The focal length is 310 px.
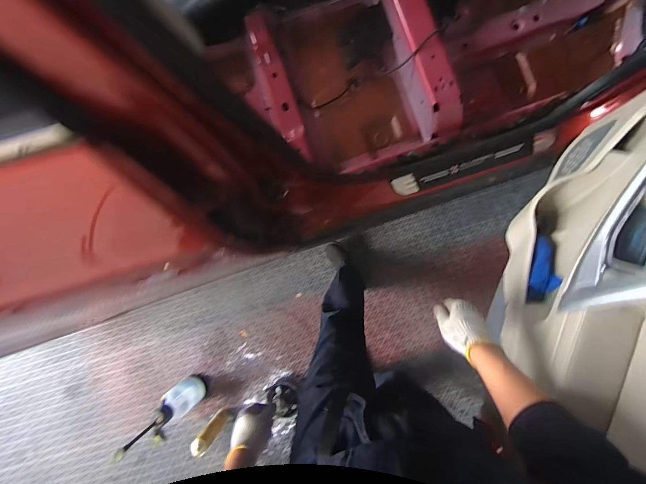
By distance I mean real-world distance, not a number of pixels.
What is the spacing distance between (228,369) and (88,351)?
2.556 ft

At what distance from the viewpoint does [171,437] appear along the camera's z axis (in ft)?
5.069

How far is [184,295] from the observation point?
5.144ft

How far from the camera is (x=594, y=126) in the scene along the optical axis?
785 mm

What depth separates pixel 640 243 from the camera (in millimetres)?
515

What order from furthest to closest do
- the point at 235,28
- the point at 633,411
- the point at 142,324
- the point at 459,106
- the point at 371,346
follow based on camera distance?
the point at 142,324 > the point at 371,346 > the point at 235,28 > the point at 459,106 > the point at 633,411

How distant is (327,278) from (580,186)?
1.012m

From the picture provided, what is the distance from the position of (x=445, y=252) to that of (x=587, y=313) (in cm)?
98.1

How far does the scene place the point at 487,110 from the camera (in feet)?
3.425

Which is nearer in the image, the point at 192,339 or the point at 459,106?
the point at 459,106

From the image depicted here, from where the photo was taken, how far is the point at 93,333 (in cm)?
163.4

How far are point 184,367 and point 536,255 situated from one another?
1.615 metres

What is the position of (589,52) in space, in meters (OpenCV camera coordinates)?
(0.873, -0.620, 1.011)

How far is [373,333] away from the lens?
4.817ft

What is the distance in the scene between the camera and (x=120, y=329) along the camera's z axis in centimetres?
162.4

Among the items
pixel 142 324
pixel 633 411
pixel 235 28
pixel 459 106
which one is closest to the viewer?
pixel 633 411

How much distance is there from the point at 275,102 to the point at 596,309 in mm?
1012

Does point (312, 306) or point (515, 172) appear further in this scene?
point (312, 306)

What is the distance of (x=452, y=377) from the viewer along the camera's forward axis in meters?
1.385

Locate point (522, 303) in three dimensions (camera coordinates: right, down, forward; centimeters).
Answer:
(45.8, 14.0, 71.0)

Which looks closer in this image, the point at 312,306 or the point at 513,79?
the point at 513,79

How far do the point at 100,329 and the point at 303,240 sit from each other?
133.2 cm

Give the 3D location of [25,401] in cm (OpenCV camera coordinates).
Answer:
(-161.9, 87.2, 168.4)
